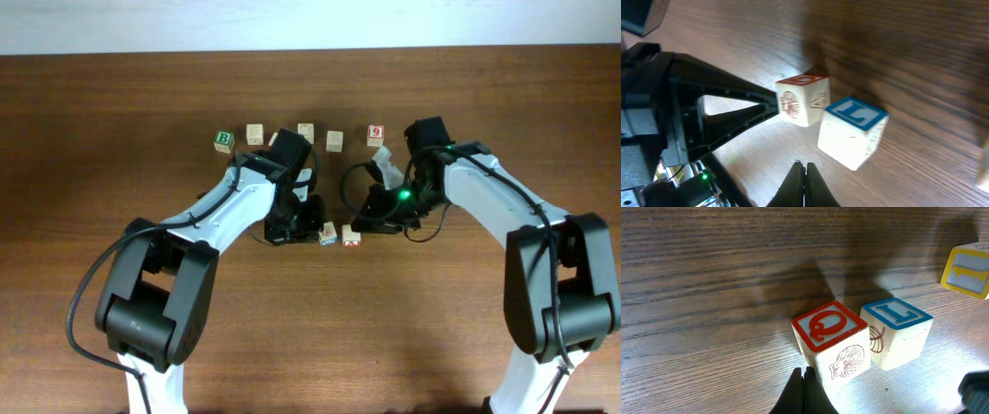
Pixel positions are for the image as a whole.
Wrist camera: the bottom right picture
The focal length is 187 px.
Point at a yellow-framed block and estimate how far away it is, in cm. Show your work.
Pixel: (969, 270)
Edge pixels: (964, 245), (964, 294)
Span in the image = 294 − 245 = 49 px
True span ≈ 3.4 cm
Depth = focal length × true span ÷ span in the image = 187 × 3.4 ÷ 49 = 13.0 cm
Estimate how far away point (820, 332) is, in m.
0.090
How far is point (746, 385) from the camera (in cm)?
11.2
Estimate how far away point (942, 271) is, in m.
0.140
